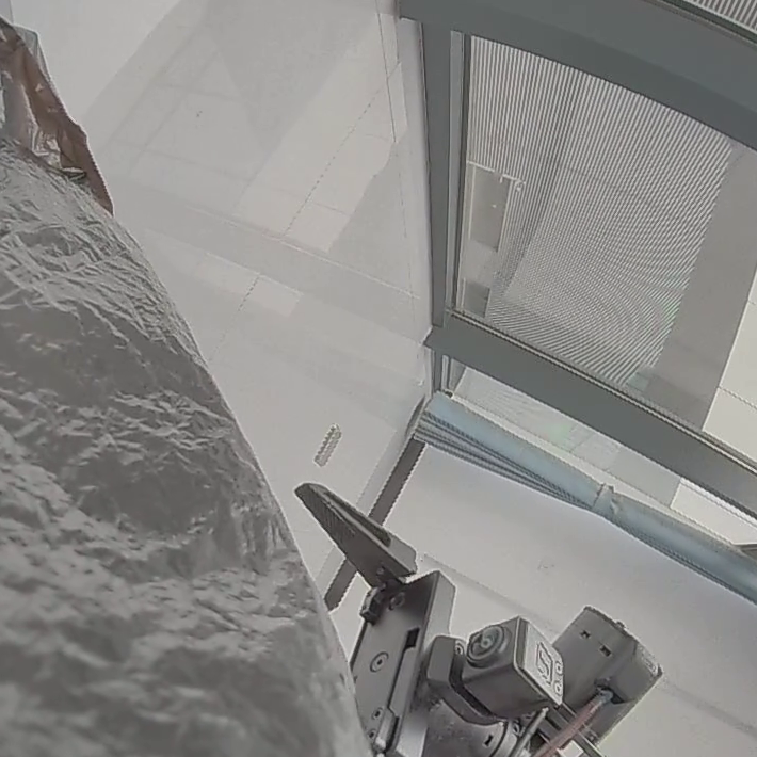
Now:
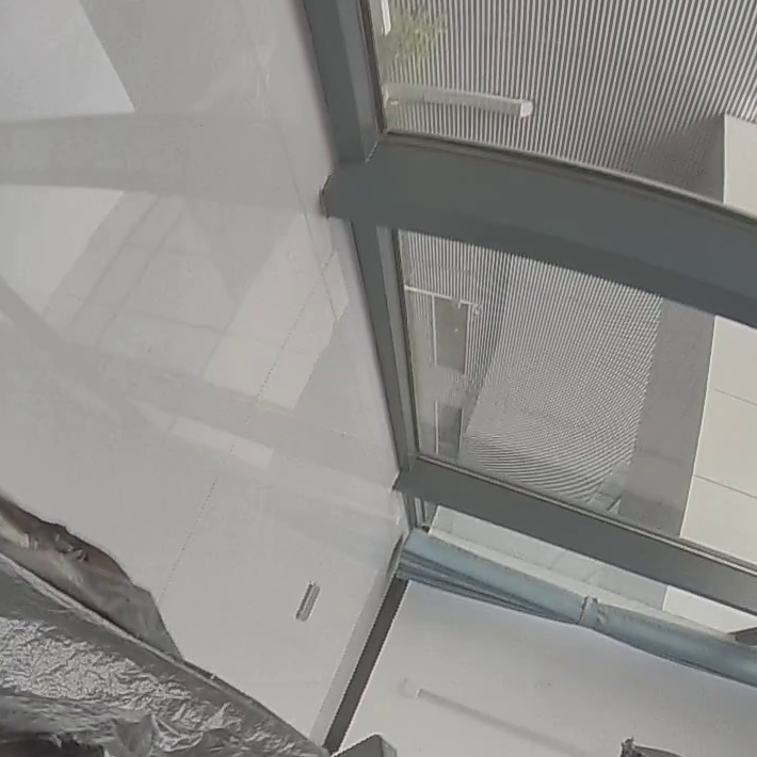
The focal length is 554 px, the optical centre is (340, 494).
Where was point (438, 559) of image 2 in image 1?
[459, 425]
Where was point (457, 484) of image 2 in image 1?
[489, 345]
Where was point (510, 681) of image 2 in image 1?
[513, 558]
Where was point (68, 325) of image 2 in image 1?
[110, 66]
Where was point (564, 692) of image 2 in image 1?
[565, 576]
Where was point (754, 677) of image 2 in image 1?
[755, 593]
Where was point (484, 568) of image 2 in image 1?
[502, 442]
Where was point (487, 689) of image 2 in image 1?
[490, 563]
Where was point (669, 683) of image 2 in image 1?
[669, 583]
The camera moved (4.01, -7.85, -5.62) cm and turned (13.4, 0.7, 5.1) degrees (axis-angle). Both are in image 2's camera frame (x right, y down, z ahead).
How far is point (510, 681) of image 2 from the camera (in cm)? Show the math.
Same point in image 1: (513, 558)
Lens distortion: too large to triangulate
Estimated depth ~ 276.7 cm
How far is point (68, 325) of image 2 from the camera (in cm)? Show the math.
Same point in image 1: (110, 66)
Lens distortion: too large to triangulate
Estimated depth ~ 48.8 cm
